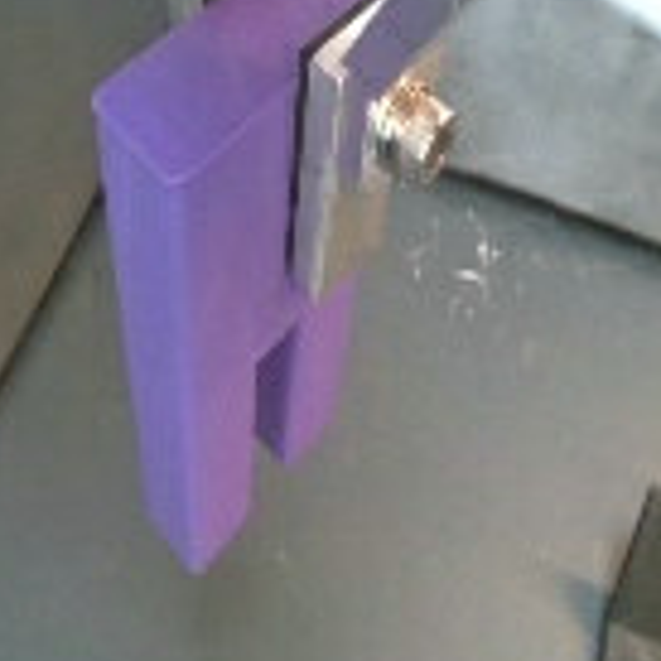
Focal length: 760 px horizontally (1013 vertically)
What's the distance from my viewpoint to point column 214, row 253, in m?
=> 0.139 m.
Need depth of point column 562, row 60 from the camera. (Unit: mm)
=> 371 mm.
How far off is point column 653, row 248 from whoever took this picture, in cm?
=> 38.4 cm.
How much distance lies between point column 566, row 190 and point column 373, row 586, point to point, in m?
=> 0.177 m.
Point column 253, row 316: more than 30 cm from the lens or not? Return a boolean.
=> False
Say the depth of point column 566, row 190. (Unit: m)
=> 0.376 m.
